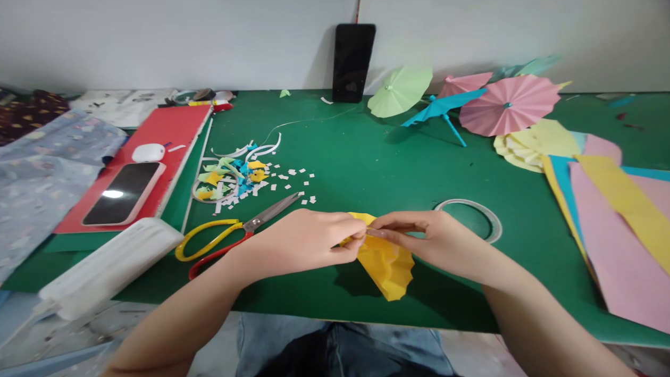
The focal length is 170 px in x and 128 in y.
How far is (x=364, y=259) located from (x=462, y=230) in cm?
10.8

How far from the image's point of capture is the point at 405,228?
0.655 feet

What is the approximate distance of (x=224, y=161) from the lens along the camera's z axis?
1.008 ft

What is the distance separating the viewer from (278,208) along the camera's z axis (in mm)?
264

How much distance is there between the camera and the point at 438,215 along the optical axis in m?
0.160

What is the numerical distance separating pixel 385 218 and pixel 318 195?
0.437ft

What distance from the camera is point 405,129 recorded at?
0.374 metres

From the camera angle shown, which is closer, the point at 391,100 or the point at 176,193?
the point at 176,193

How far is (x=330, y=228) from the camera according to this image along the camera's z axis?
14.2cm

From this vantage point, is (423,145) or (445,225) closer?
(445,225)

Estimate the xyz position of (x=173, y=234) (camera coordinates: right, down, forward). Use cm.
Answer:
(-22.6, 8.6, 22.1)

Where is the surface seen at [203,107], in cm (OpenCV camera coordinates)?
(-32.8, -26.7, 39.0)

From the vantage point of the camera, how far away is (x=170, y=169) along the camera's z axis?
0.291m

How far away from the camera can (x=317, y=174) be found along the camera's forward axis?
1.017 feet

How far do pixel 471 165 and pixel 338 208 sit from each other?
10.57 inches

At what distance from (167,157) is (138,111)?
27.1 cm

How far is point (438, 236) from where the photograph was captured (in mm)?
155

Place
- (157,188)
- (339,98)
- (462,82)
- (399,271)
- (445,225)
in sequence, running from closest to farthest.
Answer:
1. (445,225)
2. (399,271)
3. (157,188)
4. (462,82)
5. (339,98)

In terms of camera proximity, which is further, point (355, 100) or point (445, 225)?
point (355, 100)

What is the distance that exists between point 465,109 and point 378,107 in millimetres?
174

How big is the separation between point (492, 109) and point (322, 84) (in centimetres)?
38.8

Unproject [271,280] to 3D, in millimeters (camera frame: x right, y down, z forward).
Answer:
(-82, 159, 216)

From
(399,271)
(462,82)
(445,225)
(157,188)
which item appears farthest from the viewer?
(462,82)
